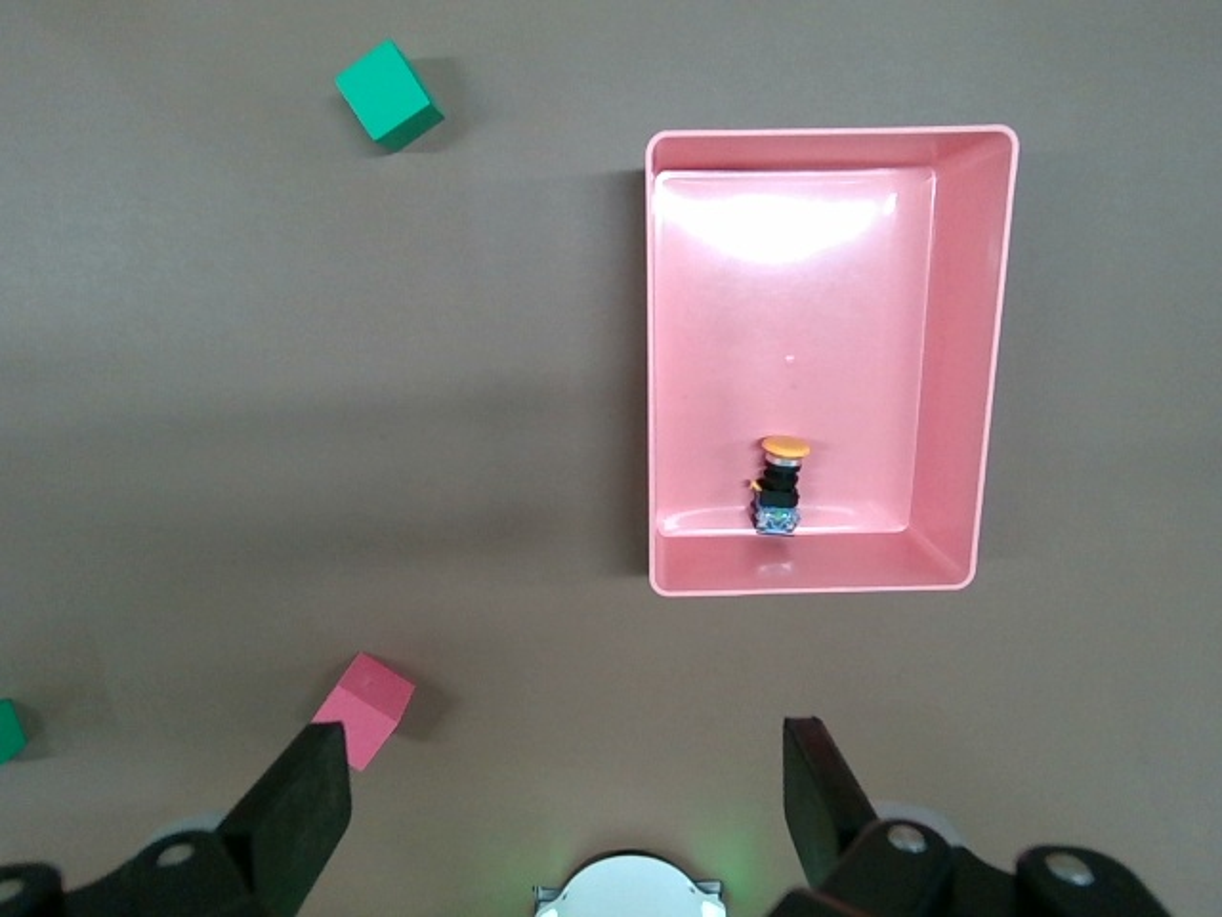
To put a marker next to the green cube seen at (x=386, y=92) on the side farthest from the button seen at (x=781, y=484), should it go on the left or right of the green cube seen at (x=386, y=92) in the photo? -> Left.
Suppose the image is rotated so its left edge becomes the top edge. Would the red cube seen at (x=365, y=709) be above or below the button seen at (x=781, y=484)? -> Above.
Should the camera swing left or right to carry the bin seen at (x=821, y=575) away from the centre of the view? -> Left.
